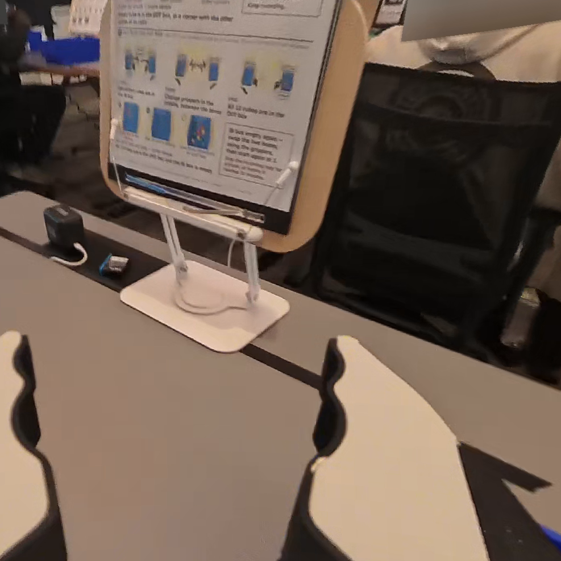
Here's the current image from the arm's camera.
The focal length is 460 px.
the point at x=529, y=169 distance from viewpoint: 44 inches
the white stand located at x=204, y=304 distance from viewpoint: 27 inches
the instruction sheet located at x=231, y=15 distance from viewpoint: 20 inches
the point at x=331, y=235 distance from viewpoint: 58 inches
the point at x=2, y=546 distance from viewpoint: 2 inches
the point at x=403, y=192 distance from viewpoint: 51 inches
